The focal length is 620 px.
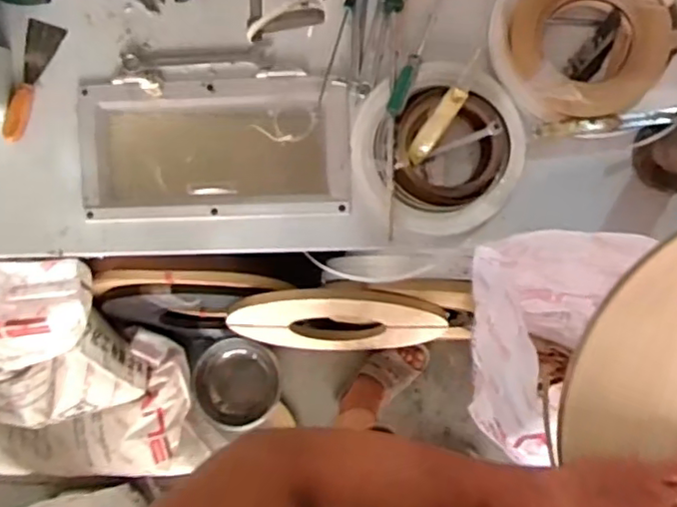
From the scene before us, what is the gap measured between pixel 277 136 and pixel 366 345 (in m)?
0.658

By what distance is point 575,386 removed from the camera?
1.696 ft

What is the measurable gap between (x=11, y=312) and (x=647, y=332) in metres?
0.937

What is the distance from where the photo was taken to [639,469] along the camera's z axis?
490 millimetres

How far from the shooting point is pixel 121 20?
859 mm

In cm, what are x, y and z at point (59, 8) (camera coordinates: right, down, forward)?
(-39.1, -34.3, 86.1)

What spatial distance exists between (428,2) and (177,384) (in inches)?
37.83

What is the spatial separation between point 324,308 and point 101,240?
1.538 ft

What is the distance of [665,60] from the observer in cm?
78.8

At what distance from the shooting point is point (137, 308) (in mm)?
1175

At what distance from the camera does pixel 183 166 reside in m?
0.864

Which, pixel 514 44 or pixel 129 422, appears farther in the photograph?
pixel 129 422

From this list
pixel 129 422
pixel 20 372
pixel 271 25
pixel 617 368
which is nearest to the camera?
pixel 617 368

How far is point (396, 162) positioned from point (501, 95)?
15.9 cm

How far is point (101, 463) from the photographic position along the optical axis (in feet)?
4.425

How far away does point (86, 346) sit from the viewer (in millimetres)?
1160

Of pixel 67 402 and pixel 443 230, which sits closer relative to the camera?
pixel 443 230

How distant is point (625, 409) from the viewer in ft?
1.695

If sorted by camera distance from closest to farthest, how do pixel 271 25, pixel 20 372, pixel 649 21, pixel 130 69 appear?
pixel 271 25 → pixel 649 21 → pixel 130 69 → pixel 20 372

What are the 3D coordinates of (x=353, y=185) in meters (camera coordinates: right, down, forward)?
(0.021, -0.094, 0.846)

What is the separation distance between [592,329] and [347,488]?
244 millimetres

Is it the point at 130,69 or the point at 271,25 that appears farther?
the point at 130,69

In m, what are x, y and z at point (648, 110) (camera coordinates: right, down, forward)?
(0.401, -0.185, 0.796)
